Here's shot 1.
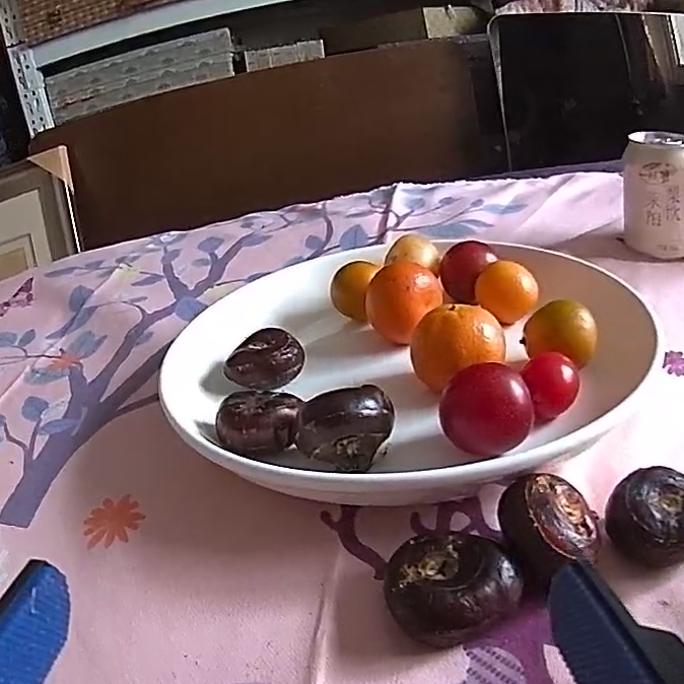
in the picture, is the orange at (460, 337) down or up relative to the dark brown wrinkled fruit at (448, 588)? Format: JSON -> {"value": "up"}
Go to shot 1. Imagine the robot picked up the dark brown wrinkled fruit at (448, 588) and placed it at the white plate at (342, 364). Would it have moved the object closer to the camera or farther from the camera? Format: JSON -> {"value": "farther"}
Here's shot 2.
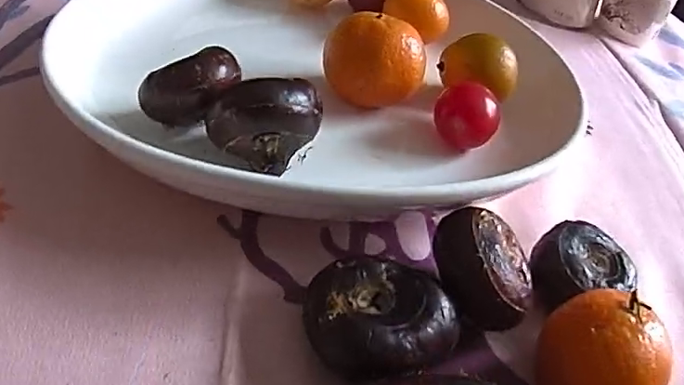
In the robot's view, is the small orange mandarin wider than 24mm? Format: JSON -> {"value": true}
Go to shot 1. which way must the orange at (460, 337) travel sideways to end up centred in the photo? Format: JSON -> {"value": "left"}
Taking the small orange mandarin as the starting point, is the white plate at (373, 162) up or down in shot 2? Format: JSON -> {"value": "down"}
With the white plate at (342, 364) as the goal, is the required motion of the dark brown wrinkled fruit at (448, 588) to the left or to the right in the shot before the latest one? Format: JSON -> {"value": "left"}
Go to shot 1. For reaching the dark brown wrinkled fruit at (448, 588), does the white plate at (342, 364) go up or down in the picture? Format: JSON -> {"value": "down"}
